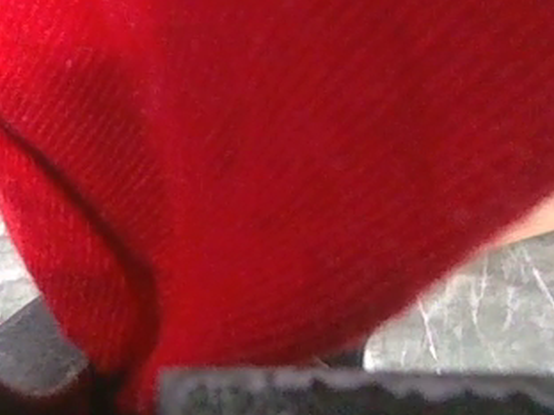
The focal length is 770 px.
How long would a straight line from the spot at (428,332) to the spot at (162,344) be? I need it in mm.
334
Work out how far the spot at (132,181) is from the camera's viewpoint. I need it in mm.
82
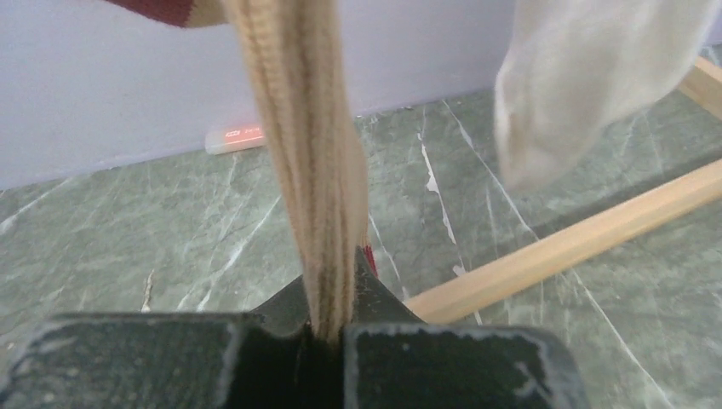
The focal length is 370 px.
How long would a straight line from the spot at (157,237) to the spot at (483,60) be? I need it in mm.
306
Work out how far the spot at (643,380) is from the camera's viewpoint. I need it in mm.
198
